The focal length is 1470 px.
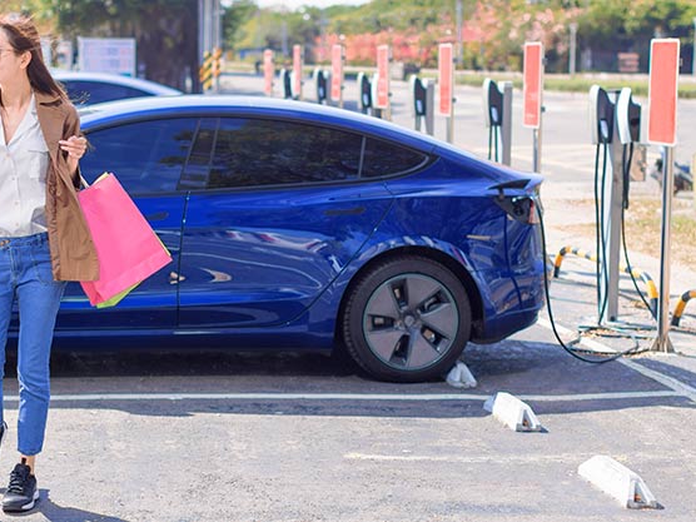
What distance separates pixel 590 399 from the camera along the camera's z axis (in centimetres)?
711

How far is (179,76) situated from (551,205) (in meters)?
31.3

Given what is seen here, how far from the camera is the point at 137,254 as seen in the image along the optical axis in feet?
17.1

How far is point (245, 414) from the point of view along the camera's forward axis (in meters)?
6.58

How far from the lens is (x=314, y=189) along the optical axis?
7178mm

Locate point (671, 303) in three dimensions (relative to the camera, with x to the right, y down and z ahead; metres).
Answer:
(2.21, 0.29, 10.10)

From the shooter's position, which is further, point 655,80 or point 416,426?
point 655,80

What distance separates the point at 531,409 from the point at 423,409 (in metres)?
0.51

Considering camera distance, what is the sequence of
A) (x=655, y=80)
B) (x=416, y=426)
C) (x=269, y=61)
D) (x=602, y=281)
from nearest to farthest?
(x=416, y=426), (x=655, y=80), (x=602, y=281), (x=269, y=61)

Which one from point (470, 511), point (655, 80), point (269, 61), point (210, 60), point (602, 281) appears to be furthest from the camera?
point (210, 60)

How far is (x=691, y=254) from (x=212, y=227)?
661cm

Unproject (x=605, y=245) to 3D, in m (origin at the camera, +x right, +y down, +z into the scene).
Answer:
(1.59, -0.09, 9.12)

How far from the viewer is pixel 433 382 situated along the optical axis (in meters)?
7.36

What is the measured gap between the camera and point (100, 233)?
5.12 m

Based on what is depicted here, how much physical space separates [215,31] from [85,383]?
38536 millimetres

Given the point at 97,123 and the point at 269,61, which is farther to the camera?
the point at 269,61

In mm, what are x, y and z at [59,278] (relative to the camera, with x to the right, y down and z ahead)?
(-983, 60, 4963)

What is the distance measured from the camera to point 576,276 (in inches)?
445

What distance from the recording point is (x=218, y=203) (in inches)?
276

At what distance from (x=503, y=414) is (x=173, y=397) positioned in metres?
1.56

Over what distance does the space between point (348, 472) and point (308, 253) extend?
1.65 meters

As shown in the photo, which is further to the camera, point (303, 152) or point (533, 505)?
point (303, 152)

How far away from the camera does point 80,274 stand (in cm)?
497
